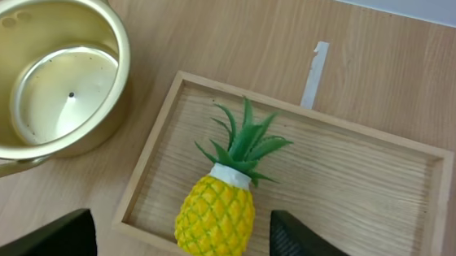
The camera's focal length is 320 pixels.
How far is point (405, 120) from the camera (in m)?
0.307
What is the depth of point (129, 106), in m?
0.328
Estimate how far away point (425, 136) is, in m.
0.301
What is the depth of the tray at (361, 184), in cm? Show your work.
Real size ≈ 26.1 cm
Edges: (141, 155), (441, 247)
Size in the image = √((441 − 141)² + (247 − 155)²) = 314 px
Depth = focal length × real size ÷ size in the image = 320 × 26.1 ÷ 314 = 26.6 cm
